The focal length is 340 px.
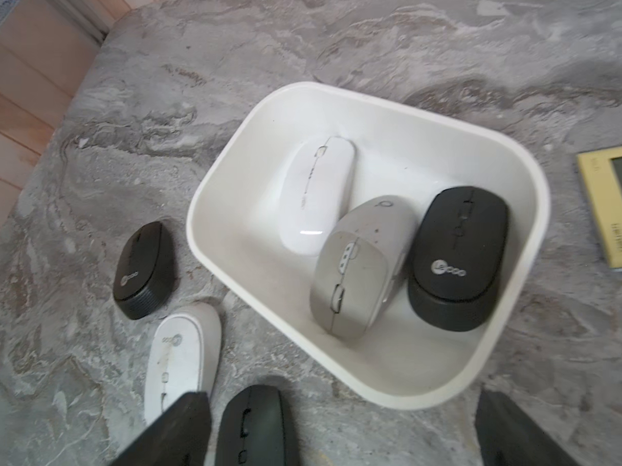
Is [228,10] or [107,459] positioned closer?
[107,459]

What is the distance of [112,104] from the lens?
0.579 meters

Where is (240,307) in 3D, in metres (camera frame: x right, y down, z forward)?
(-0.062, 0.062, 0.324)

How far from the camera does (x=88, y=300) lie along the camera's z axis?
41.9cm

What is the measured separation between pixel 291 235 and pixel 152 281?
0.147 metres

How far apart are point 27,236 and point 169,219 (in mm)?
265

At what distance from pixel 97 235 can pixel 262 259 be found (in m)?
0.256

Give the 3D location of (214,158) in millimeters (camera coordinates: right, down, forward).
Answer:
(-113, -84, 420)

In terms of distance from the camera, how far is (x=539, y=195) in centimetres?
17.6

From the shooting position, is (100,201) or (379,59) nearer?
(379,59)

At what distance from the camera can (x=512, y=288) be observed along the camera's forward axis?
0.168 m

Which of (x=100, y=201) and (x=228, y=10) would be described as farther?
(x=228, y=10)

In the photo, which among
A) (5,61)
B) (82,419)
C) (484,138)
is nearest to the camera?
(484,138)

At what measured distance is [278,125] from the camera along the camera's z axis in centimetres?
32.2

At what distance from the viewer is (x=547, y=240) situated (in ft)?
0.743

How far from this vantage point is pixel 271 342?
0.975 ft

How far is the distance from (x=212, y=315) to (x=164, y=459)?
0.794ft

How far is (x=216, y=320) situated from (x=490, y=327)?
227 millimetres

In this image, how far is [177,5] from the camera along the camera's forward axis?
0.622 meters

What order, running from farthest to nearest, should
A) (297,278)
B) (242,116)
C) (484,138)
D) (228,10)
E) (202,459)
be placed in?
(228,10) → (242,116) → (297,278) → (484,138) → (202,459)

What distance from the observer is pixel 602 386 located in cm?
18.8

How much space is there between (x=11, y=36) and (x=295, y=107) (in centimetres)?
59.8

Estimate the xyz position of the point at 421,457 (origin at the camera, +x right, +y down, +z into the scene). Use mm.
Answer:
(71, 132, 219)
